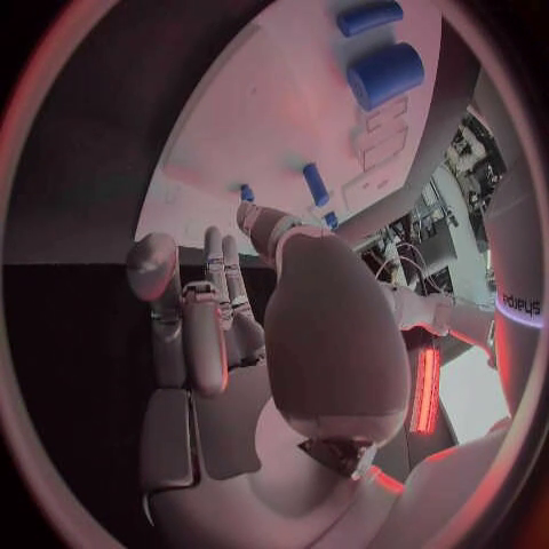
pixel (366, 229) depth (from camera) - 53.3 cm.
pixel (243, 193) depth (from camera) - 14.2 cm.
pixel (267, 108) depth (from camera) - 9.2 cm.
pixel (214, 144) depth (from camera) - 10.4 cm.
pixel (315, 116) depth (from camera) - 10.7 cm.
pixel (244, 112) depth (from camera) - 9.0 cm.
